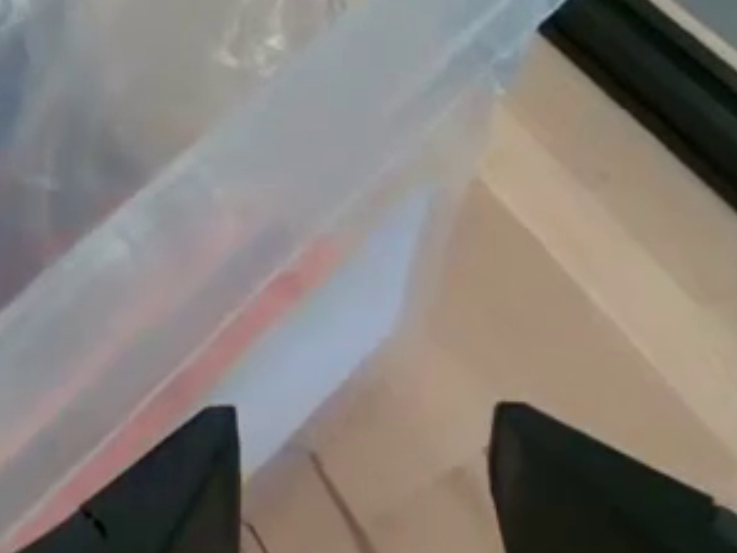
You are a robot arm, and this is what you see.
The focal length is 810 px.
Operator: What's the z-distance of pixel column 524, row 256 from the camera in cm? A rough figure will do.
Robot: 24
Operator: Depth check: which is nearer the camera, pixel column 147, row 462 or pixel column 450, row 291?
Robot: pixel column 147, row 462
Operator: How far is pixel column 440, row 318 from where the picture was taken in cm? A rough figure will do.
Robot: 23
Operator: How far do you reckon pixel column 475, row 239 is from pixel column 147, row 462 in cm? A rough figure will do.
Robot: 17
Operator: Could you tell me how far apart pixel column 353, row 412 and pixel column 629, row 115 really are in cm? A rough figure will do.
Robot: 13
